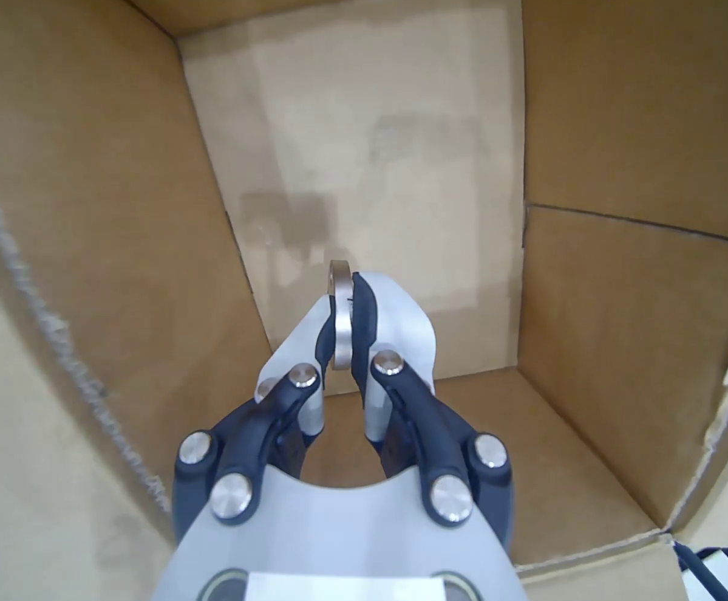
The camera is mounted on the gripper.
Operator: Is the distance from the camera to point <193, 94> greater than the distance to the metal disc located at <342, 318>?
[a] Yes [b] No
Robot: a
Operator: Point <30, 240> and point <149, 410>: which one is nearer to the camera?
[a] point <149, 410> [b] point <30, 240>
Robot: b
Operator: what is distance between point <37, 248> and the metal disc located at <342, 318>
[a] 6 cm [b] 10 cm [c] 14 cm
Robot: b
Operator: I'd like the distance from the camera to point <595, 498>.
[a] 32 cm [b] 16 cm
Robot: b
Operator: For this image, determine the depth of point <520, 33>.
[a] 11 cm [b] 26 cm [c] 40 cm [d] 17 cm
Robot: d
